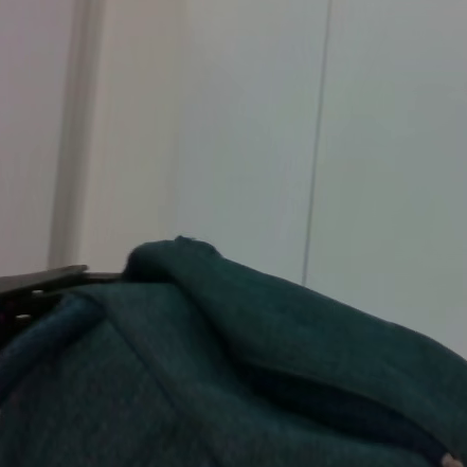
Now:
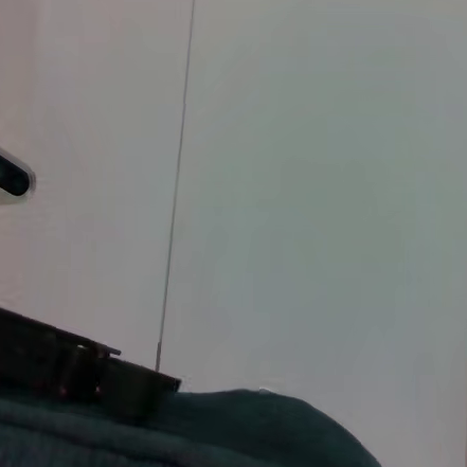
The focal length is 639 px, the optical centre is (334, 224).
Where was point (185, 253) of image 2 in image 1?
[323, 216]
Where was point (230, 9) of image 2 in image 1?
out of view
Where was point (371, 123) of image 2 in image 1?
out of view
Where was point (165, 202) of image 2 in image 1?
[303, 164]
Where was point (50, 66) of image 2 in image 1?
[196, 29]
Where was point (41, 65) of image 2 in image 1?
[188, 28]
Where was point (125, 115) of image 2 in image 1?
[265, 77]
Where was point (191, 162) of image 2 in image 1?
[328, 123]
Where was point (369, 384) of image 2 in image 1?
out of view
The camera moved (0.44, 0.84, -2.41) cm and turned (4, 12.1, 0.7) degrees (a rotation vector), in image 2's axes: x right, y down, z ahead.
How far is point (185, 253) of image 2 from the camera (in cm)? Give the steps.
Same point in image 1: (323, 216)
Lens distortion: small
Without the rotation = (323, 216) rotated by (-4, -12.1, -0.7) degrees = (185, 262)
Parallax in y = 262 - 253 = 9 px, too small to triangulate
Depth ≈ 68.3 cm
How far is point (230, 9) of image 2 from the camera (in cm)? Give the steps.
Same point in image 1: out of view, so can't triangulate
Depth ≈ 66.5 cm
